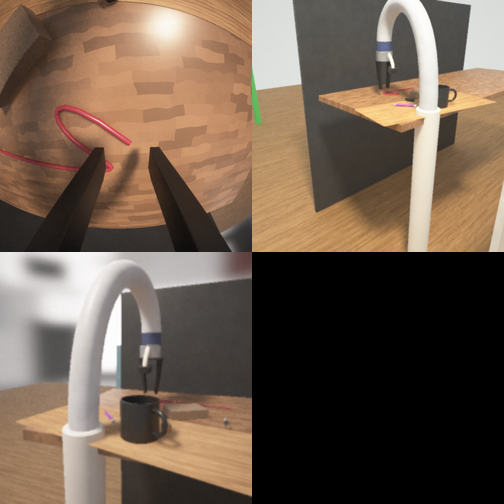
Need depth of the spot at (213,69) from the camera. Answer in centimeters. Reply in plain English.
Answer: Somewhere near 9.9 cm.
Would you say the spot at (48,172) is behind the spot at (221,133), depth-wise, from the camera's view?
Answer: Yep.
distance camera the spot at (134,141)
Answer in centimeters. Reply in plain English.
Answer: Close to 12.6 cm.
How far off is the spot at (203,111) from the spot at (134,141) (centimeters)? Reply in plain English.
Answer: Approximately 8.0 cm.
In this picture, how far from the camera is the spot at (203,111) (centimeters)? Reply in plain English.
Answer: Roughly 11.5 cm from the viewpoint.
